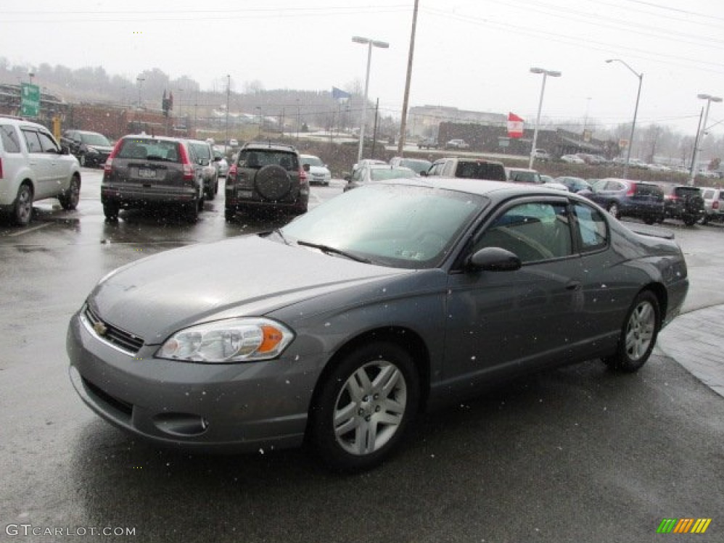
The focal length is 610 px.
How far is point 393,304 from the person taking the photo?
3168 millimetres

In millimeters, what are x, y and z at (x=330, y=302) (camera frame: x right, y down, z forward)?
(-153, 152, 2979)

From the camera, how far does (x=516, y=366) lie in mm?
3903

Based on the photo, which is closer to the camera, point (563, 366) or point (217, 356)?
point (217, 356)

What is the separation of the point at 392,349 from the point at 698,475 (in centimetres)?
193

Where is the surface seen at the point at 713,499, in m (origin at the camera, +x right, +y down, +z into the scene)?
(1.85, 1.20, 3.23)

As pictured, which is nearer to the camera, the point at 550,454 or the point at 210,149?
the point at 550,454

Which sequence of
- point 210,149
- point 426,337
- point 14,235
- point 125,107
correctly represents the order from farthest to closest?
point 125,107, point 210,149, point 14,235, point 426,337

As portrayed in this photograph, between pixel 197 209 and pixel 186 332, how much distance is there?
10650mm

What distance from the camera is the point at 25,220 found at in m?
10.2

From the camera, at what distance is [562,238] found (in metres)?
4.39

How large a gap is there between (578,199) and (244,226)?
889cm

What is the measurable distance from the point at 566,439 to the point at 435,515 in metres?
1.31

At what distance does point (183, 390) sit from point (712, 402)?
4035mm

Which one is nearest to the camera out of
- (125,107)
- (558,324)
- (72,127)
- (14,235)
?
(558,324)

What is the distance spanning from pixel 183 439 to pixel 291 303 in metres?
0.78

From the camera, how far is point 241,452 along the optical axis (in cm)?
279

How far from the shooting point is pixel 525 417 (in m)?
4.05

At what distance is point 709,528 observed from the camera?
9.69 ft

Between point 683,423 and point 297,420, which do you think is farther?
point 683,423

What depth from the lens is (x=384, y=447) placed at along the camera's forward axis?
3.23 meters

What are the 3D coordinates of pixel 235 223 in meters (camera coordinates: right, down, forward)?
(-2.68, -1.01, 12.99)

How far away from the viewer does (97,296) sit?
337 cm
